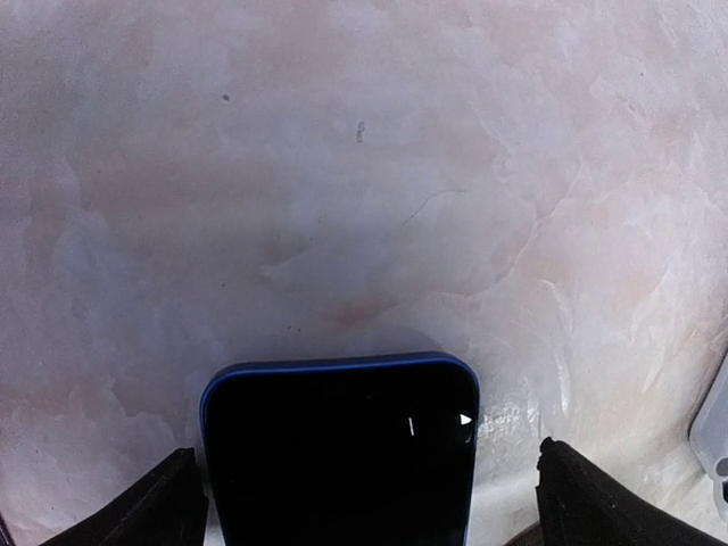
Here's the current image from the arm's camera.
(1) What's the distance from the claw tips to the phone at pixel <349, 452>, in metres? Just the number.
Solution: 0.008
